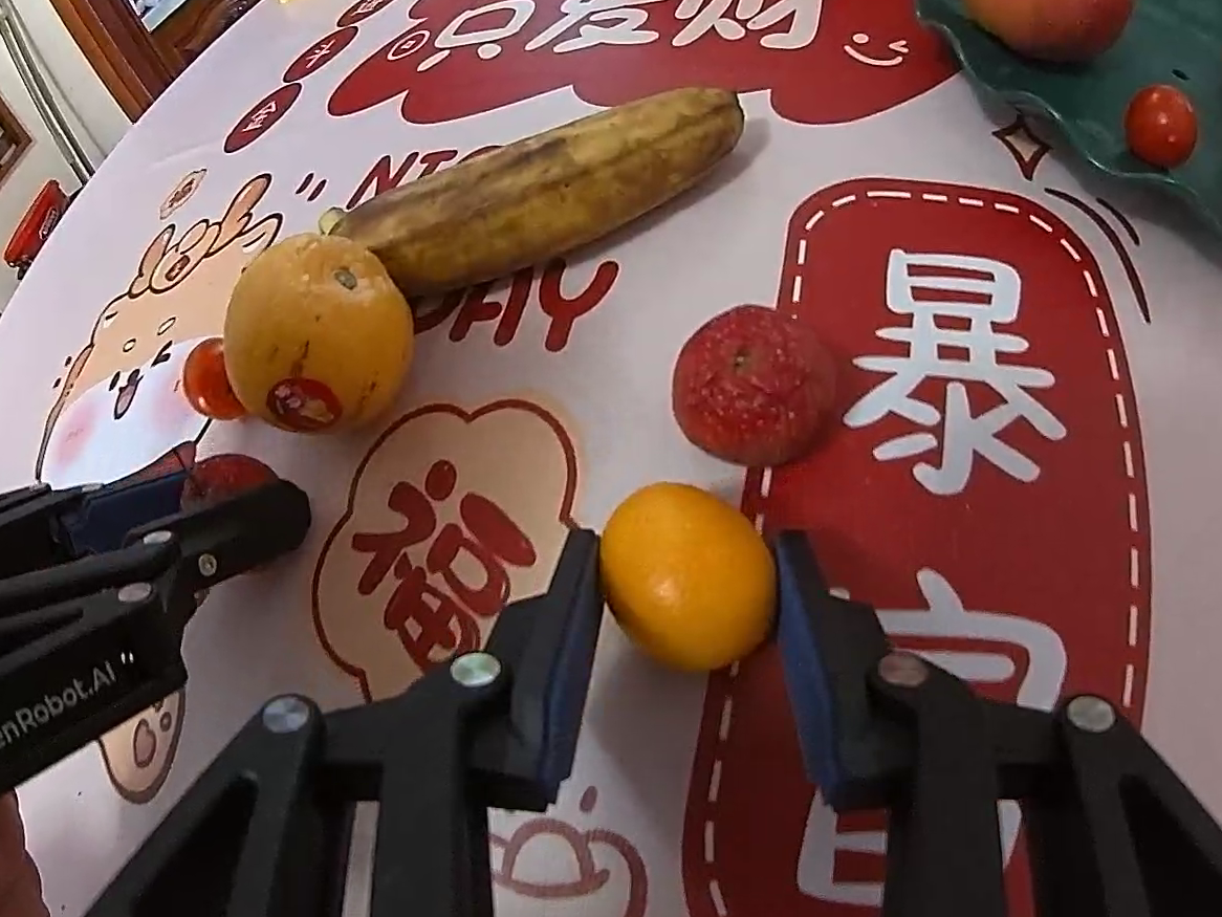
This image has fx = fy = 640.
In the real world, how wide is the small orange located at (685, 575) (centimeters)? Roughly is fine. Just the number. 3
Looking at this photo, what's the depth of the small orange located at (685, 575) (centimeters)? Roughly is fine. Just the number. 10
